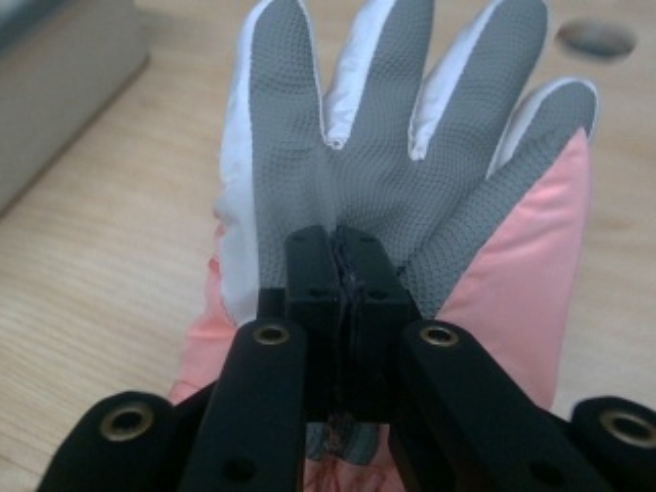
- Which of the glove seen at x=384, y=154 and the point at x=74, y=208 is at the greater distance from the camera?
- That's the point at x=74, y=208.
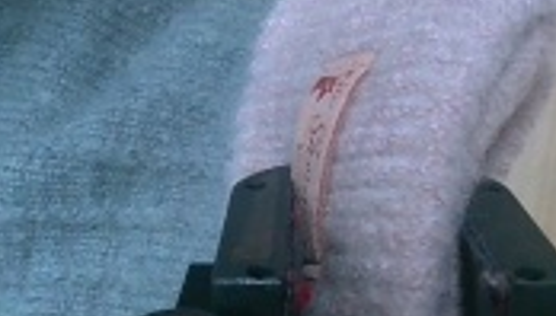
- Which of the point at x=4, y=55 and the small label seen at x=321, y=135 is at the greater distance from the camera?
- That's the point at x=4, y=55.
